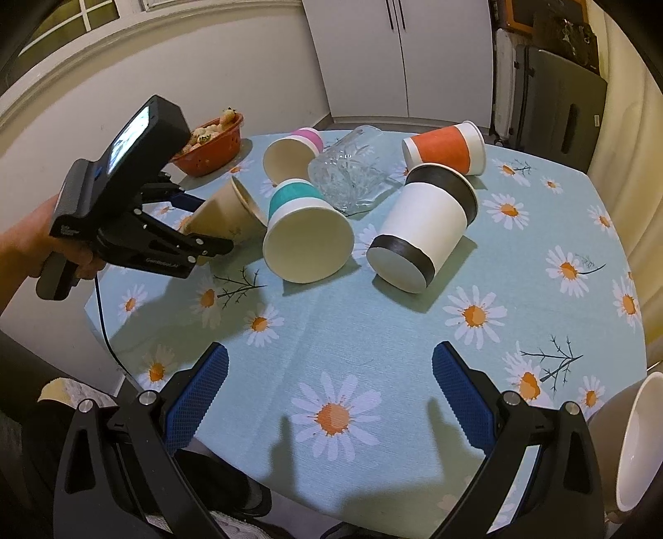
Which has the larger distance to the camera, point x=426, y=88 or point x=321, y=112?
Answer: Point x=321, y=112.
What's the z-distance of point x=224, y=280 from the camera?
Answer: 25.7 centimeters.
What's the additional depth of point x=274, y=84 compared with point x=226, y=173?
Answer: 54.1 centimeters.
please estimate depth for point x=400, y=293
Answer: 20.6 centimeters.
